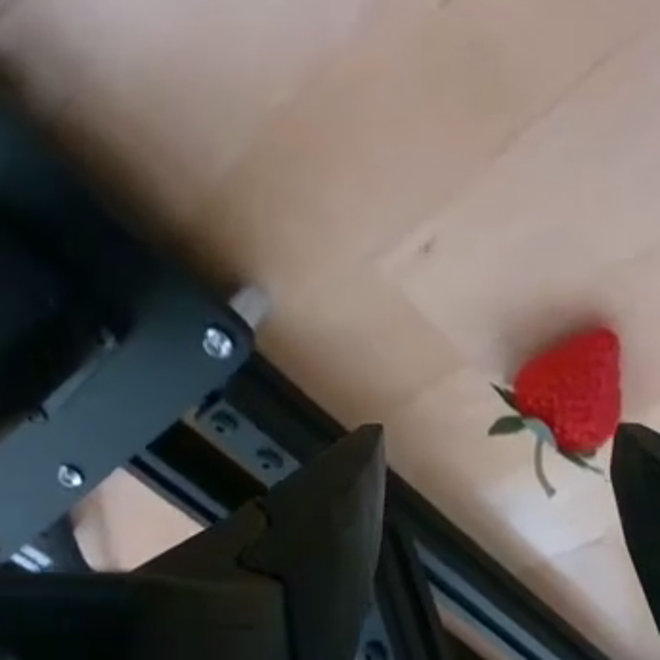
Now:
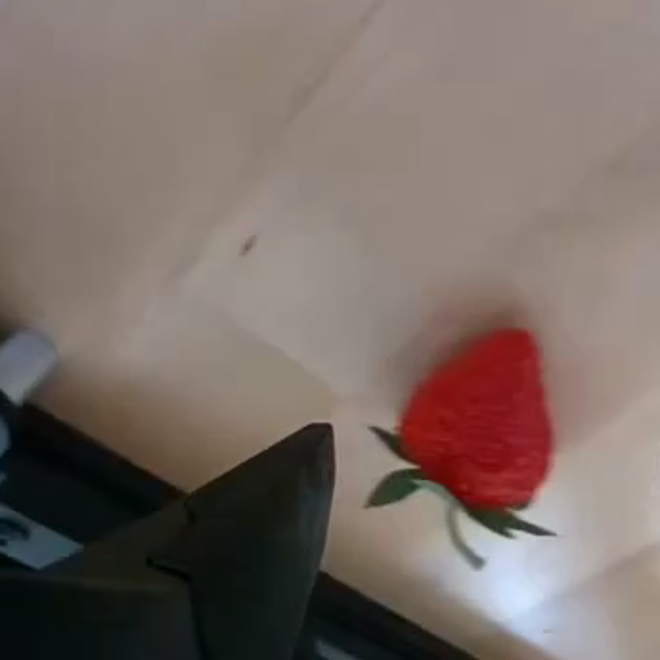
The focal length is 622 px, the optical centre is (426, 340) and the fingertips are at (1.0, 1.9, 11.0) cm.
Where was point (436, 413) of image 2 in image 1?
[545, 377]
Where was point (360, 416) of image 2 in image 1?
[478, 375]
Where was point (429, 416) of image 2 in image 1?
[539, 379]
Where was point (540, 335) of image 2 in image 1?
[622, 334]
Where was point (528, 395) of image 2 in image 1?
[609, 375]
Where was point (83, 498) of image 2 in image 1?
[266, 407]
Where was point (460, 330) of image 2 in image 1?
[565, 322]
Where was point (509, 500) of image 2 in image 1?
[587, 445]
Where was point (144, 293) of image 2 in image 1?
[344, 270]
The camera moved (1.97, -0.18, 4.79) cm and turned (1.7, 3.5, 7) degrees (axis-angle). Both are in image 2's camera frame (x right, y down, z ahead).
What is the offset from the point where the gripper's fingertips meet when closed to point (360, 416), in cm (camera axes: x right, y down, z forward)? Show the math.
In image 1: (478, 375)
Lens distortion: small
Without the rotation = (478, 375) rotated by (-1.7, -3.5, -7) degrees = (445, 389)
Disparity in x = 445 − 360 = 85 px
Pixels from centre = 445 − 426 = 19 px
Depth = (focal length × move right − pixels from centre × move ahead) / disparity = (622 × 1.97 − 19 × 4.79) / 85 = (1225.34 − 91.01) / 85 = 1134.33 / 85 = 13.3 cm
Right of the camera = (x − centre x) × depth / focal length = (360 − 426) × 13.3 / 622 = -1.4 cm
Down from the camera = (y − centre y) × depth / focal length = (416 − 340) × 13.3 / 622 = 1.6 cm
Offset = (right, down, depth) − fingertips = (-1.4, 1.6, 13.3) − (1.0, 1.9, 11.0) = (-2.4, -0.3, 2.3) cm
Between the fingers? no
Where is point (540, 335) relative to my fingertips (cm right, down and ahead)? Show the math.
In image 1: (622, 334)
Lens distortion: small
Without the rotation = (622, 334) rotated by (-1.7, -3.5, -7) degrees = (580, 331)
Disparity in x = 580 − 540 = 40 px
Pixels from centre = 580 − 426 = 154 px
Depth = (focal length × move right − pixels from centre × move ahead) / disparity = (622 × 1.97 − 154 × 4.79) / 40 = (1225.34 − 737.66) / 40 = 487.68 / 40 = 12.2 cm
Right of the camera = (x − centre x) × depth / focal length = (540 − 426) × 12.2 / 622 = 2.2 cm
Down from the camera = (y − centre y) × depth / focal length = (335 − 340) × 12.2 / 622 = -0.1 cm
Offset = (right, down, depth) − fingertips = (2.2, -0.1, 12.2) − (1.0, 1.9, 11.0) = (1.2, -2.0, 1.2) cm
Between the fingers? no
